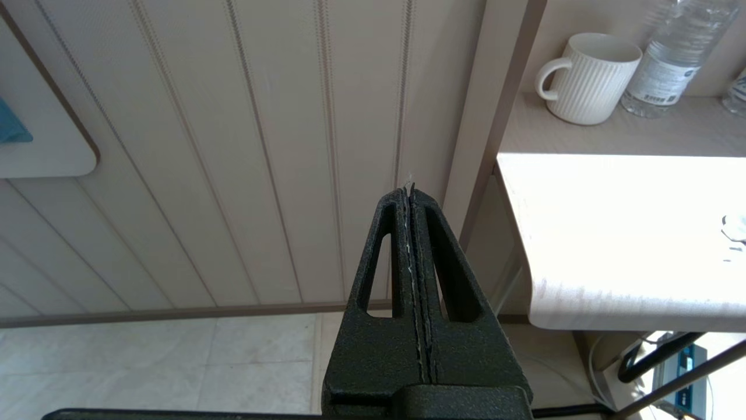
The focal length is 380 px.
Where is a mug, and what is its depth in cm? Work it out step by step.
Position in the image: (597, 65)
Endpoints: (560, 118), (607, 34)
Apparent span = √((607 − 560)² + (118 − 34)²) = 96 px
Actual span ≈ 12.5 cm
Distance from the camera = focal length × actual span / apparent span = 380 × 12.5 / 96 = 49.5 cm
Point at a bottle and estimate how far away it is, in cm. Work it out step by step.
Position in the image: (685, 39)
Endpoints: (652, 35), (700, 67)
Apparent span = √((700 − 652)² + (67 − 35)²) = 58 px
Actual span ≈ 7.2 cm
Distance from the camera = focal length × actual span / apparent span = 380 × 7.2 / 58 = 47.2 cm
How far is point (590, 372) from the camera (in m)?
1.02
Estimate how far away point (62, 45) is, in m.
0.55
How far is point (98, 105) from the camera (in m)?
0.62
